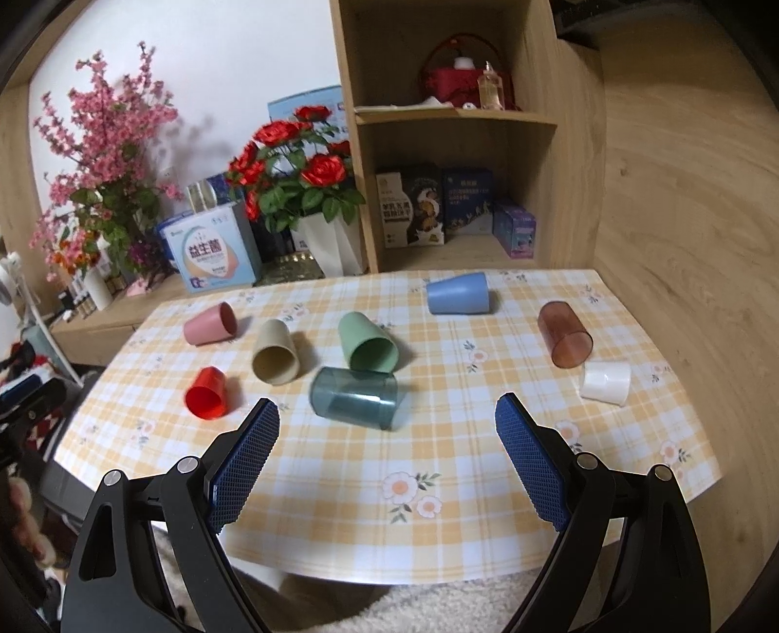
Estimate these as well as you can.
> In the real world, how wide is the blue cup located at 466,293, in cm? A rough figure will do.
I'd estimate 6 centimetres.
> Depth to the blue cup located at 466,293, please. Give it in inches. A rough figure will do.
Somewhere near 19 inches.
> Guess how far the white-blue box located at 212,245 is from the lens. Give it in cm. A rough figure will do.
Roughly 73 centimetres.
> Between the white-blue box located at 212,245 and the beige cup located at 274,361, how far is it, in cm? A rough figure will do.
Around 50 centimetres.
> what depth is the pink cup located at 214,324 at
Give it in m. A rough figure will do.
Close to 0.51 metres.
